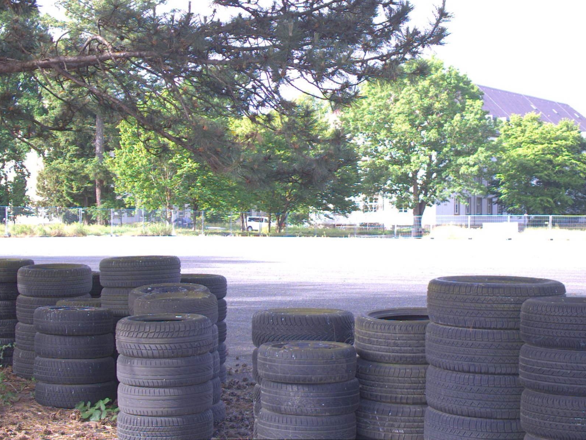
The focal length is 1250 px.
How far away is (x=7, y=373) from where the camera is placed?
11193mm

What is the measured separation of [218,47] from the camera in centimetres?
1049

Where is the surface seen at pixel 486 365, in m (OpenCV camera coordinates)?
(1.00, 0.75, 6.50)

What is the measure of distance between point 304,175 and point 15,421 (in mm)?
3140

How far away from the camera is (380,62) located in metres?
10.1

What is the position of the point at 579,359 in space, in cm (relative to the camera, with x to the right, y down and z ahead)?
(134, 65, 588)

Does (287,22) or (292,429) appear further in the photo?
(287,22)

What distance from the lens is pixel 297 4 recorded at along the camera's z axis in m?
10.7

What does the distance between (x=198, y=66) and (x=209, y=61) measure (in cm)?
12

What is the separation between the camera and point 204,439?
7.93 metres

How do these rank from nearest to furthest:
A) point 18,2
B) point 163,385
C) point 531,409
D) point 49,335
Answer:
1. point 531,409
2. point 163,385
3. point 49,335
4. point 18,2

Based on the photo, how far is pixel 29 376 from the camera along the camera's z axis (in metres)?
10.9

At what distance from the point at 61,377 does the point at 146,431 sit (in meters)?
1.63

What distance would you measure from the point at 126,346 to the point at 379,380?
1744 millimetres

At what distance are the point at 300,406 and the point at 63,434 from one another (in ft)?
7.91

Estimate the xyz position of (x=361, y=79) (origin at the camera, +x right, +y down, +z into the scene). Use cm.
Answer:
(53, -109, 974)

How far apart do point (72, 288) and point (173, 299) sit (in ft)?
6.97

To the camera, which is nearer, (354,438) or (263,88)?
(354,438)

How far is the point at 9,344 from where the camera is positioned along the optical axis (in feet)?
37.2

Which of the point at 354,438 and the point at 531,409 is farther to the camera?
the point at 354,438

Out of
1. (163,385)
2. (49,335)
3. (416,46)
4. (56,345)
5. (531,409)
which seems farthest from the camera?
(49,335)

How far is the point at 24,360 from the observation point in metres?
11.1

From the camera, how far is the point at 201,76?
32.6 ft
